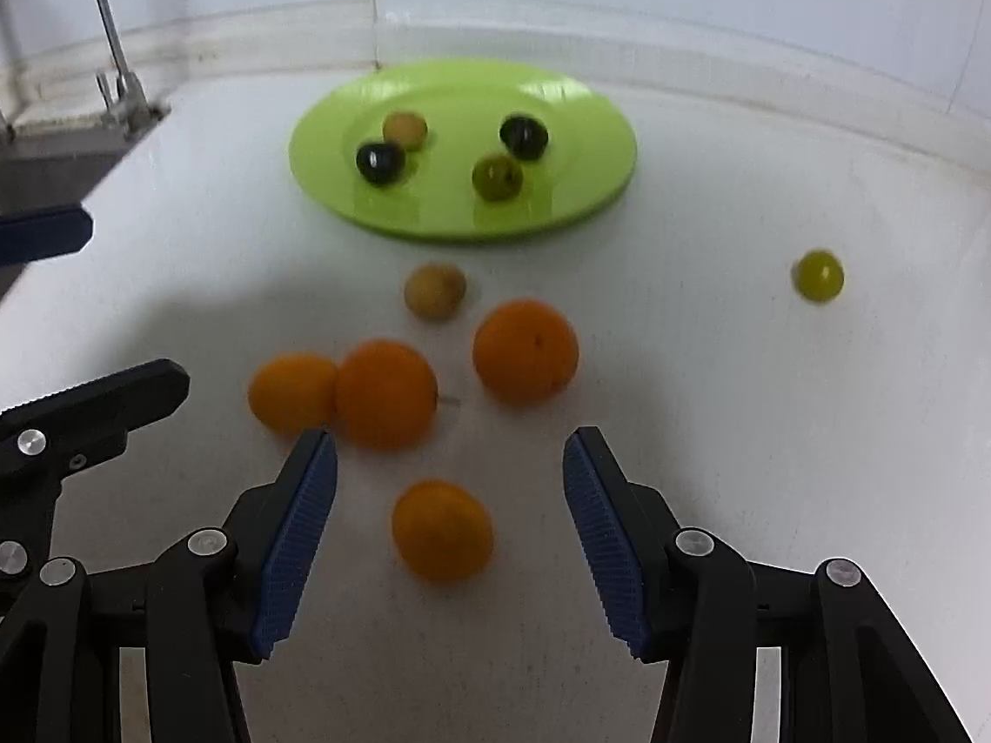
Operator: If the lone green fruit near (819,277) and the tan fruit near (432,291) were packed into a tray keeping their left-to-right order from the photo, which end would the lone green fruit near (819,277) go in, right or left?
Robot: right
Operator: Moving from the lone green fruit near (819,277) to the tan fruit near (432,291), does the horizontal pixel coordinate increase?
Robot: no
